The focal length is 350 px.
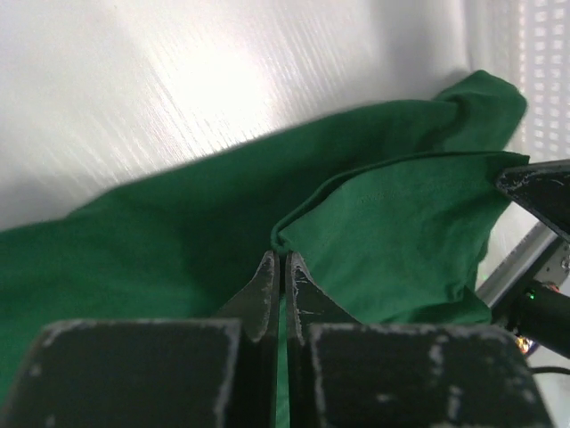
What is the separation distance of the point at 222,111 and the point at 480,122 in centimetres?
17.1

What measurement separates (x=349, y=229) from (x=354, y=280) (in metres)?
0.041

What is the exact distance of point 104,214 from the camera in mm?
153

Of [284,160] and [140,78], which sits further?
[284,160]

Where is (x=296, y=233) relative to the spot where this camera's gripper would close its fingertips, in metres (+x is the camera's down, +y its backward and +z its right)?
(-0.010, -0.008, 0.005)

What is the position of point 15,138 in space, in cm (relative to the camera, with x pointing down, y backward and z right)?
(-3.1, -13.7, -10.9)

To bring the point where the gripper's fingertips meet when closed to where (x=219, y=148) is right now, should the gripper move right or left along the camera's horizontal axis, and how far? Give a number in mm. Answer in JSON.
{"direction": "left", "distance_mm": 34}

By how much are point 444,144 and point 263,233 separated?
134mm

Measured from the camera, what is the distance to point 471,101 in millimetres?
227

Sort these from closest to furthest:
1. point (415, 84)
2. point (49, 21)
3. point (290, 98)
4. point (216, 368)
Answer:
point (216, 368) → point (49, 21) → point (290, 98) → point (415, 84)

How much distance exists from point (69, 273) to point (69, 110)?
6.9 cm

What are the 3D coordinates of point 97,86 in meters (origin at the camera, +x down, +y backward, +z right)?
(-0.056, -0.147, -0.081)

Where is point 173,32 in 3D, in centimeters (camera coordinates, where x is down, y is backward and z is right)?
(-8.4, -15.7, -5.2)

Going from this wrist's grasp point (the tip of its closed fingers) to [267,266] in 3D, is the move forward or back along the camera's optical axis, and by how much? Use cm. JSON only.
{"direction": "back", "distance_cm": 2.8}

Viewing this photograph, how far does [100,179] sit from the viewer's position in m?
0.155

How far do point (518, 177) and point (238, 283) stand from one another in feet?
0.566

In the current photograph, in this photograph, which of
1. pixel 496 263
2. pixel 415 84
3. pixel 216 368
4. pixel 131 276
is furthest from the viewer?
pixel 496 263

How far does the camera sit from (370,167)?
0.197m

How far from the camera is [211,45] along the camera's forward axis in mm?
166

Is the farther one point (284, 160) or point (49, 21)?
point (284, 160)

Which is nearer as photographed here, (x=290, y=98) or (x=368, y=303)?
(x=290, y=98)

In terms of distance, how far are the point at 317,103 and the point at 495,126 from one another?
0.129 metres

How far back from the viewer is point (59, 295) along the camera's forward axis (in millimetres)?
149

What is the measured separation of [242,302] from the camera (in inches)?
3.53

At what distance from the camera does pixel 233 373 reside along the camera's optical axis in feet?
0.112

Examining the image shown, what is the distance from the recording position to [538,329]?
1.227 ft

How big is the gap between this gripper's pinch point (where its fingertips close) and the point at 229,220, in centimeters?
5.1
